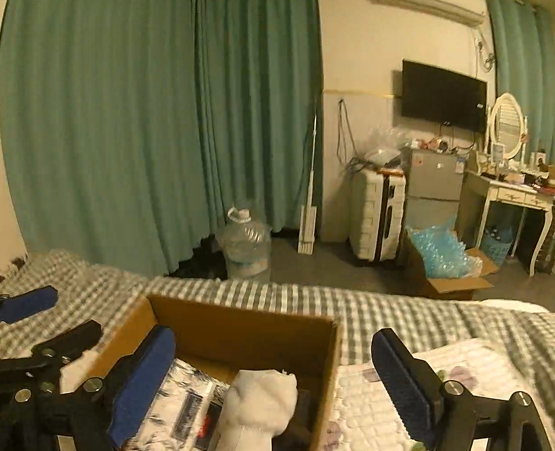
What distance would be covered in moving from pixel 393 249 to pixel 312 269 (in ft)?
1.843

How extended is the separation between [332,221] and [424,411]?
209.1cm

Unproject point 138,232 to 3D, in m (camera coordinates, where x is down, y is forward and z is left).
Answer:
(0.023, 1.301, 0.717)

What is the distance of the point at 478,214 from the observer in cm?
159.5

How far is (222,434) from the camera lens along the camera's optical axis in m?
0.173

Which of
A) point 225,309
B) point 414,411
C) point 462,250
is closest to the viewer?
point 414,411

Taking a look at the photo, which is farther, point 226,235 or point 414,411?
point 226,235

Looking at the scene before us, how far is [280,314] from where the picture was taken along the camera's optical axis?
0.841ft

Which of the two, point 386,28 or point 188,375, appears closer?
point 188,375

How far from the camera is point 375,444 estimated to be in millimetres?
209

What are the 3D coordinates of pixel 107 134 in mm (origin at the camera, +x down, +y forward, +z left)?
(-422, 1013, 744)

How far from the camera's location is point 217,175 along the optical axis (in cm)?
209.7

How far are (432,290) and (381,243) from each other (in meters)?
0.538

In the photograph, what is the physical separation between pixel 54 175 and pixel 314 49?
1809 mm

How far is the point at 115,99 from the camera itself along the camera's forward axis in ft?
3.357

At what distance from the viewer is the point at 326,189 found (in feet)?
6.709

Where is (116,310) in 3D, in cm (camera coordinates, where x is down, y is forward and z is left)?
(14.1, 40.6, 28.2)

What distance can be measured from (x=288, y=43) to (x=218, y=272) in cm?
171.0

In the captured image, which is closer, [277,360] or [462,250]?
[277,360]

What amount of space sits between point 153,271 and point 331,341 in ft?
4.634

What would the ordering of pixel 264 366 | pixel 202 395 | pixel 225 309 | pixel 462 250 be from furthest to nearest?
pixel 462 250, pixel 264 366, pixel 225 309, pixel 202 395

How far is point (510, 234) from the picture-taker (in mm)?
1581

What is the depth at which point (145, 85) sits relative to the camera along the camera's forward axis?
1.230m
